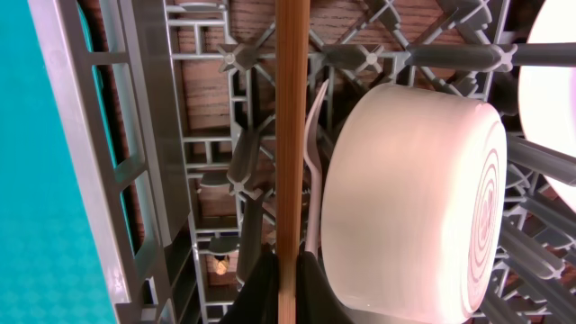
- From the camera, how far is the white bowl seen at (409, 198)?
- approximately 10.3 cm
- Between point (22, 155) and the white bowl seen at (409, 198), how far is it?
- approximately 25.8 cm
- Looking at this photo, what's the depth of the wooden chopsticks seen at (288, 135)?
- approximately 7.4 cm
